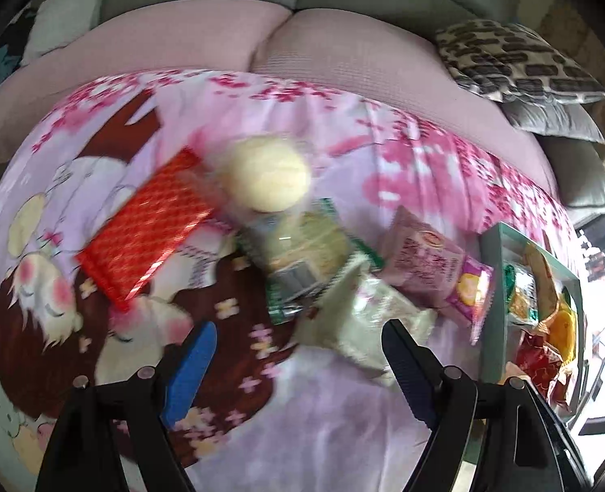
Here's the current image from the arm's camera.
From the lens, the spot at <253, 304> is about 15 centimetres away.
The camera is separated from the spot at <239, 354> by 14 centimetres.
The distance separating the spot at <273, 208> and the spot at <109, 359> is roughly 15 centimetres.
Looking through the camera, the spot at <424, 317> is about 15 centimetres away.
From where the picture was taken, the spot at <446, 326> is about 17 centimetres away.
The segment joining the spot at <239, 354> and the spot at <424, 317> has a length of 12 centimetres.
